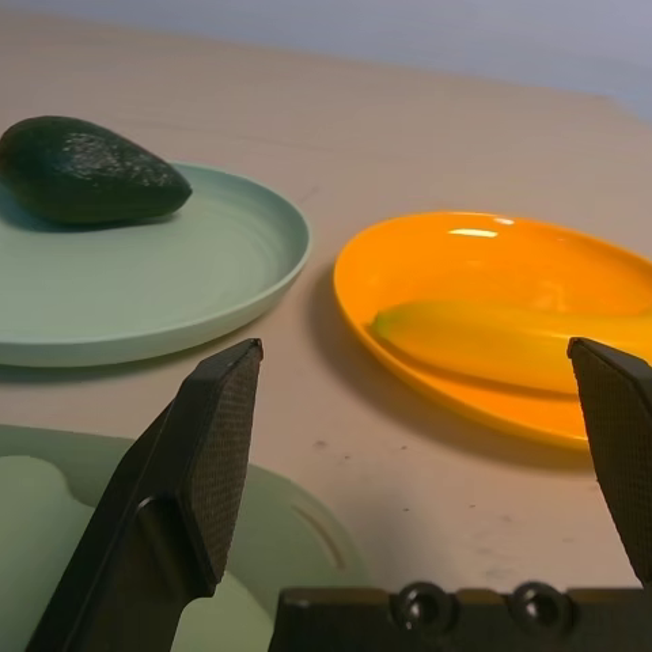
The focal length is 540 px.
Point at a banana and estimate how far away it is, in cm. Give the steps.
Pixel: (496, 342)
Endpoints: (535, 309), (537, 388)
Span in pixels = sqrt((537 - 535)^2 + (388 - 309)^2) = 79 px
Actual span: about 3.0 cm
Distance = focal length * actual span / span in pixels = 540 * 3.0 / 79 = 20.5 cm
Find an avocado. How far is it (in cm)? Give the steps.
Pixel: (74, 173)
Endpoints: (73, 225), (108, 131)
Span in pixels = sqrt((108 - 73)^2 + (225 - 131)^2) = 100 px
Actual span: about 4.9 cm
Distance = focal length * actual span / span in pixels = 540 * 4.9 / 100 = 26.5 cm
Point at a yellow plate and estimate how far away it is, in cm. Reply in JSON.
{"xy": [478, 257], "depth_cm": 29.8}
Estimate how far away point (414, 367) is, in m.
0.212
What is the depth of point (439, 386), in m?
0.189
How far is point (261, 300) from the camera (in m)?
0.209
